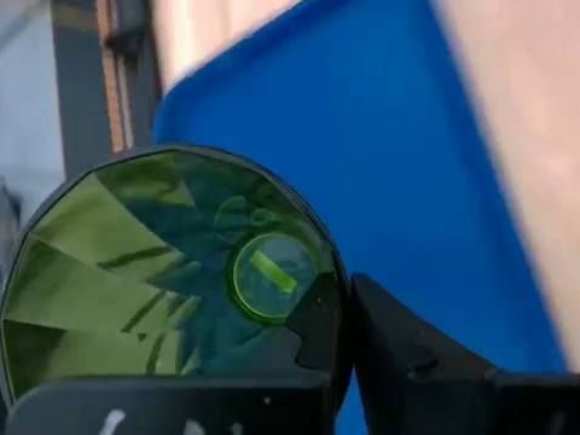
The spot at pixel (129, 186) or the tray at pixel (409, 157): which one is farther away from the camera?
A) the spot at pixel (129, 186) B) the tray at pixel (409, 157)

B

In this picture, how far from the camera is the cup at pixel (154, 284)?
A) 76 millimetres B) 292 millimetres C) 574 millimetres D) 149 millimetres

D

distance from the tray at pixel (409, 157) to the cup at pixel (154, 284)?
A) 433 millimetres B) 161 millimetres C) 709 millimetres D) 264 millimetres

D

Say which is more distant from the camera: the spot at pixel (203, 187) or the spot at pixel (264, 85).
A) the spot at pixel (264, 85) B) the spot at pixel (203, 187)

A

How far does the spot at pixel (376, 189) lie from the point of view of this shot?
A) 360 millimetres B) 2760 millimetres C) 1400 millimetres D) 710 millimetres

A

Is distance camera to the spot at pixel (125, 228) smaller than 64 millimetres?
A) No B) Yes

A

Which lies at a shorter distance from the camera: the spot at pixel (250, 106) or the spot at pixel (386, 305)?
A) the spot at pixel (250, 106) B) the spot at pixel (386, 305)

B

